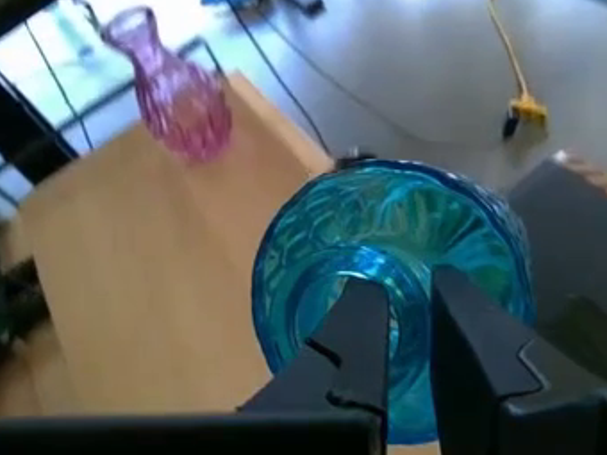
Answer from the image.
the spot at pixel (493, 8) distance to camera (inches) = 77
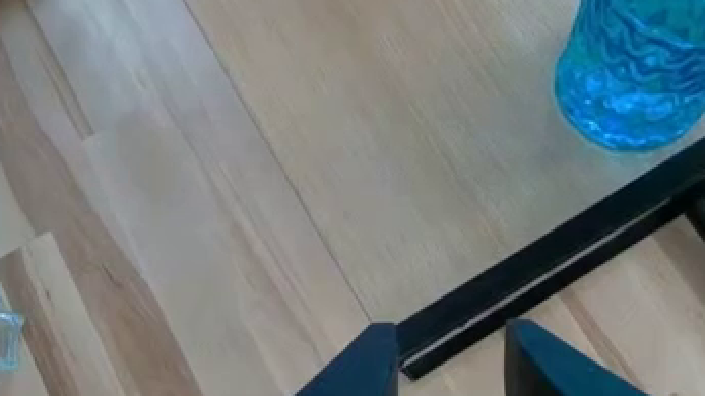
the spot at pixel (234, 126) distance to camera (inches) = 18
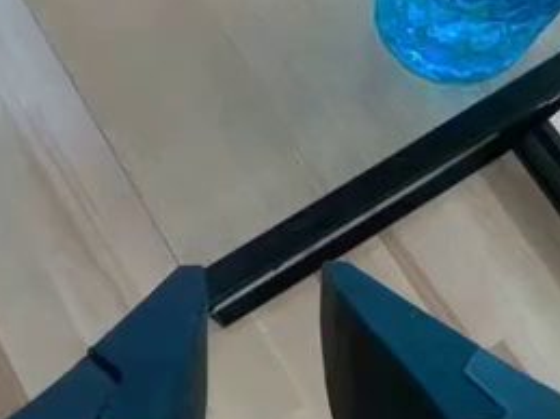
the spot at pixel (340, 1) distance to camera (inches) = 12
